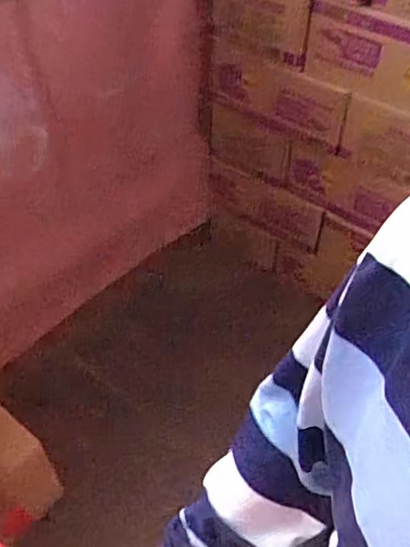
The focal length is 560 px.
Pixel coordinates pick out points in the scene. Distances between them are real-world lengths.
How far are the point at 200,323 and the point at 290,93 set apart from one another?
851 millimetres

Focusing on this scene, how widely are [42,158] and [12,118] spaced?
6.40 inches

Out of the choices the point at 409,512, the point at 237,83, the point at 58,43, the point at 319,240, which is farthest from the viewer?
the point at 319,240

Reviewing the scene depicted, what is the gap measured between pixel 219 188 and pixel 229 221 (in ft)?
0.368

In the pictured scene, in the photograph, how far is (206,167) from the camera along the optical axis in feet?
5.979

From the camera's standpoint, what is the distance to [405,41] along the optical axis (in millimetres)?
1346

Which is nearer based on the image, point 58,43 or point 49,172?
point 58,43

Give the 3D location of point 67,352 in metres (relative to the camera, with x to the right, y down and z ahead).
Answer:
(-0.432, 0.251, 1.766)

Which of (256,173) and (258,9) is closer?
(258,9)

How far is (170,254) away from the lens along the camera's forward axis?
6.273 ft

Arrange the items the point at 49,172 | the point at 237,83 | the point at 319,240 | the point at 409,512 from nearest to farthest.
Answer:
the point at 409,512, the point at 49,172, the point at 237,83, the point at 319,240

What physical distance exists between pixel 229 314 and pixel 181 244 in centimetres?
31.7

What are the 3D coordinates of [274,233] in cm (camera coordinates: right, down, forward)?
(23.0, -13.1, 184.2)

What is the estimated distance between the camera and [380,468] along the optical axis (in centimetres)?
28.5

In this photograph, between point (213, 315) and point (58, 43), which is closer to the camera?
point (58, 43)

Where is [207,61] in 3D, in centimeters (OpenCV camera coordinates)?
(0.9, -59.0, 158.6)

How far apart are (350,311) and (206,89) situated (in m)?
1.481

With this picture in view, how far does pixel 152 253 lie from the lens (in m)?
1.900

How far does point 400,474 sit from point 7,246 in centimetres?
139.1

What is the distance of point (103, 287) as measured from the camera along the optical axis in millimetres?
1826

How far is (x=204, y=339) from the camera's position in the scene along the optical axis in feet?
6.589

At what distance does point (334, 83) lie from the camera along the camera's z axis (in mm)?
1497

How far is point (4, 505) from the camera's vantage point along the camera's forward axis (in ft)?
3.935
